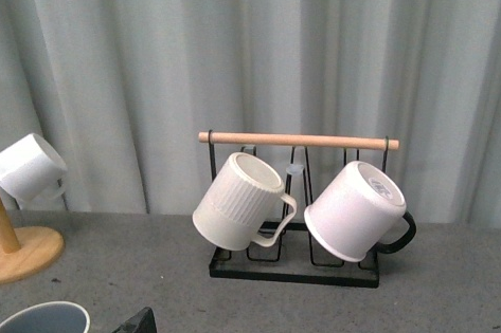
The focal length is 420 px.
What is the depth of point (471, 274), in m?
0.576
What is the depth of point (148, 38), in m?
0.578
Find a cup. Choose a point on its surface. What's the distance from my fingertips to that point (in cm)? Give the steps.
Where the fingertips would meet: at (319, 318), depth ≈ 10.0 cm
Cup: at (247, 187), depth ≈ 47.7 cm
Forward = object depth - fingertip depth = 47.7 - 10.0 = 37.7 cm
Right of the fingertips ≈ -5.2 cm
Down from the fingertips ≈ -6.4 cm
Straight-line distance = √(forward² + right² + down²) = √(37.7² + (-5.2)² + (-6.4)²) = 38.6 cm
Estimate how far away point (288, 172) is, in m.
0.501
